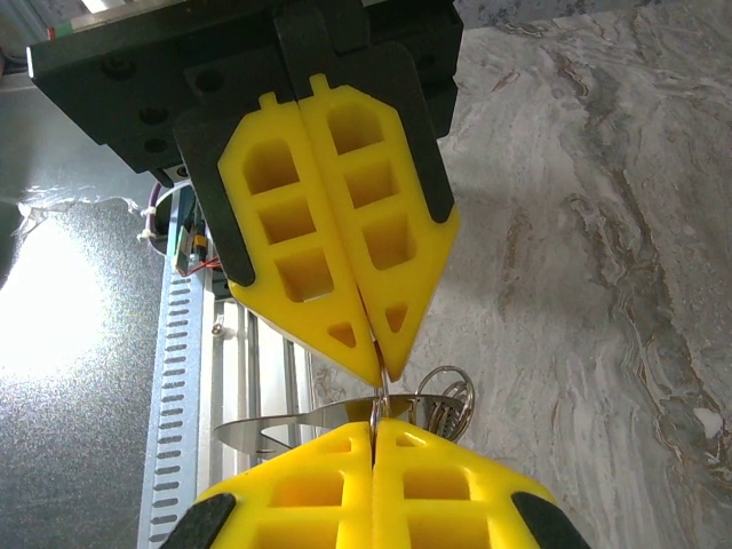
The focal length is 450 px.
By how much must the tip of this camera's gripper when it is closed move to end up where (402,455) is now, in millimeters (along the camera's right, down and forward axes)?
(5, -5, -18)

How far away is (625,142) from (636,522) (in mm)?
369

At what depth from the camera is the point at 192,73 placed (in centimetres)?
9.6

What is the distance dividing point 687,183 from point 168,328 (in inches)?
20.35

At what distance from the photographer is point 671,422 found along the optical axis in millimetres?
330

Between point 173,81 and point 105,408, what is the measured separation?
0.342 m

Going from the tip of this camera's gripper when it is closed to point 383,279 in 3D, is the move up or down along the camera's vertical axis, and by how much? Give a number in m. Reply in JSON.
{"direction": "up", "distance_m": 0.034}

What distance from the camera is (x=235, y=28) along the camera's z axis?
0.095 m

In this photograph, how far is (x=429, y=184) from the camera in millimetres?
94

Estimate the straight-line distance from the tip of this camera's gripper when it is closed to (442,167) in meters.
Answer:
0.060

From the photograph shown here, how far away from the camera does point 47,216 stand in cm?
45.9

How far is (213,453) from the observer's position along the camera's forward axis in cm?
33.6

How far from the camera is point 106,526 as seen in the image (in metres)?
0.314

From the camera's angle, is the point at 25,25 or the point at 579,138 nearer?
the point at 579,138

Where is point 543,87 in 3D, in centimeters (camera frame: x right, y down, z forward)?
(20.9, -22.2, 52.5)

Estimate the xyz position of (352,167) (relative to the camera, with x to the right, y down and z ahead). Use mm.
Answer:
(-3, -22, 92)

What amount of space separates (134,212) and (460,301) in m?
0.339

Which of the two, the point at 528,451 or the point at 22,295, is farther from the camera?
the point at 22,295

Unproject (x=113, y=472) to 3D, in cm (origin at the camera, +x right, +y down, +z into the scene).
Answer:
(-19.1, 14.9, 33.3)

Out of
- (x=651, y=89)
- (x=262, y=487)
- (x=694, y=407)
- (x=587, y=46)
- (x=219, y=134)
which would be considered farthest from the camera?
(x=587, y=46)

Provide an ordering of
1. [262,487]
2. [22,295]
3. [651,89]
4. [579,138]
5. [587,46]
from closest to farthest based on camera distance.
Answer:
[262,487] → [22,295] → [579,138] → [651,89] → [587,46]

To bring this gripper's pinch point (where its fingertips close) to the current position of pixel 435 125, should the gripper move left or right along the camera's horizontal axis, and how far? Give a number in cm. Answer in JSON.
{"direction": "right", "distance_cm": 2.1}

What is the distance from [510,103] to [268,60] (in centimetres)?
48.2

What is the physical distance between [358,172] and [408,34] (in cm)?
5.3

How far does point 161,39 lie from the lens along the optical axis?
0.092 m

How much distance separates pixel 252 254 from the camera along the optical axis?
9.1 cm

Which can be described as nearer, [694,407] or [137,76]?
[137,76]
